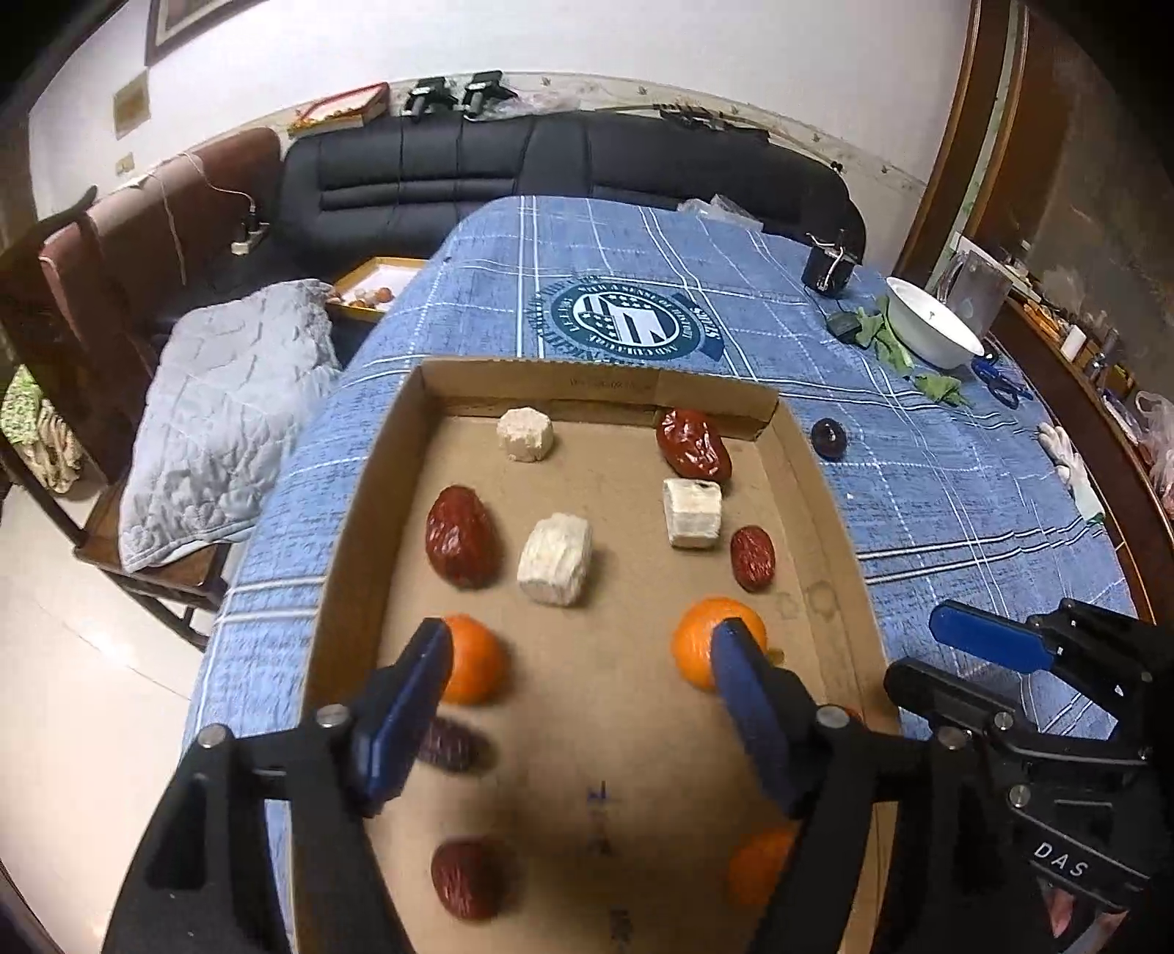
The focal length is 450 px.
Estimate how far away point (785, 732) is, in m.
0.07
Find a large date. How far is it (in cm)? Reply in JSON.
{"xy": [463, 536], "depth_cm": 16.7}
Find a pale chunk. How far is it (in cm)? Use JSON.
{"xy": [555, 558], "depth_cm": 16.1}
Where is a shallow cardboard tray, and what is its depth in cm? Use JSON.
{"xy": [830, 514], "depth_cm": 18.6}
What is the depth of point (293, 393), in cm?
47.9
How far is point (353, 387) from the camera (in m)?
0.24
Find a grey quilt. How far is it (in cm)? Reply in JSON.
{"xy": [221, 426], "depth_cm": 43.1}
